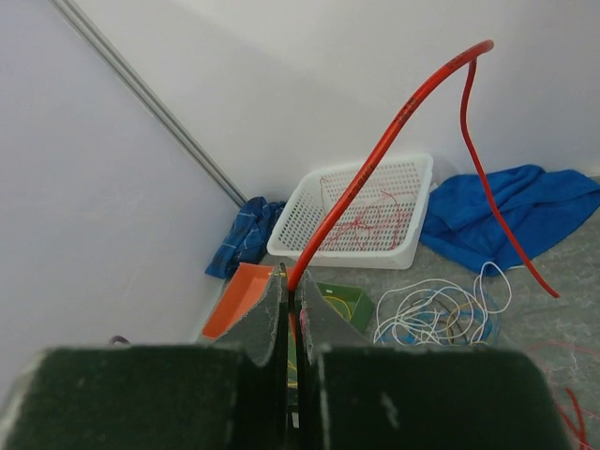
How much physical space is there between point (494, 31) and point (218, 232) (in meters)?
0.833

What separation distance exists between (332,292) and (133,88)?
69.0 cm

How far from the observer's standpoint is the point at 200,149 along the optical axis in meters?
1.039

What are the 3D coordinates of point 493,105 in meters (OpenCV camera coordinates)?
(0.344, -0.212, 0.640)

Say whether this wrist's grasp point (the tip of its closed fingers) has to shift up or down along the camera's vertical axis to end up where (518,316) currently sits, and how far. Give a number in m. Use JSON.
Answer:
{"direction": "down", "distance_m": 0.119}

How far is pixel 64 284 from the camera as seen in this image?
768mm

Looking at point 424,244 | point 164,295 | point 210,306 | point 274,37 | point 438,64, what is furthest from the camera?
point 210,306

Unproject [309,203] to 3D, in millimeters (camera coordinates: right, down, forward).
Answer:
(30, -56, 944)

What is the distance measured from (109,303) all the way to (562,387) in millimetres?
864

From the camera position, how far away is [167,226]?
3.177 ft

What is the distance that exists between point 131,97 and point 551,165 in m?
0.947

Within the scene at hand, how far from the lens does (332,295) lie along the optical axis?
0.768m

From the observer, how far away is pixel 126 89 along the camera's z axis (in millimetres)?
899

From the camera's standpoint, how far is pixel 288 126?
859 mm

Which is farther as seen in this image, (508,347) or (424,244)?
(424,244)

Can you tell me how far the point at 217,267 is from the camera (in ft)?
3.282

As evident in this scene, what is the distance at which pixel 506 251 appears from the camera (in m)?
0.633

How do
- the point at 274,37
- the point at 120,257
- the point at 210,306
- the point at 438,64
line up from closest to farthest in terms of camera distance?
the point at 438,64 < the point at 274,37 < the point at 120,257 < the point at 210,306

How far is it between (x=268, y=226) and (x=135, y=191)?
0.349 metres

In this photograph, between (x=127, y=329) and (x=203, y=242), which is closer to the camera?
(x=127, y=329)

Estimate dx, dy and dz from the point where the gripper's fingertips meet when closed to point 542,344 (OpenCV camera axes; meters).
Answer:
(0.352, 0.150, 0.372)

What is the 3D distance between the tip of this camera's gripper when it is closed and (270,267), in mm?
725

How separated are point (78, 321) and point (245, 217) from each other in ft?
1.569

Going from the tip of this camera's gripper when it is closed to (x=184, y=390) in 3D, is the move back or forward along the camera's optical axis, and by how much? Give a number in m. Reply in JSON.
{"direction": "back", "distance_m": 0.117}

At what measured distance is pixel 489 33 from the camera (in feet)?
1.820

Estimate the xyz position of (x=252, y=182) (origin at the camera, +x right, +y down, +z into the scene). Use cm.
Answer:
(-13.5, -12.9, 108.8)

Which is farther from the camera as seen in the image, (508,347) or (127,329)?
(127,329)
